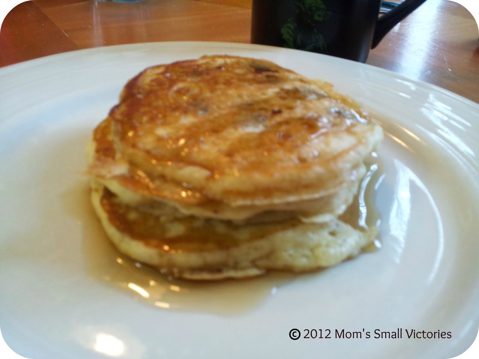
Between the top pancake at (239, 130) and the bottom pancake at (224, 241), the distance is 0.043m.
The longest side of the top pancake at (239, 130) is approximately 0.104m.
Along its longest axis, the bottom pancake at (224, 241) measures 0.097m.
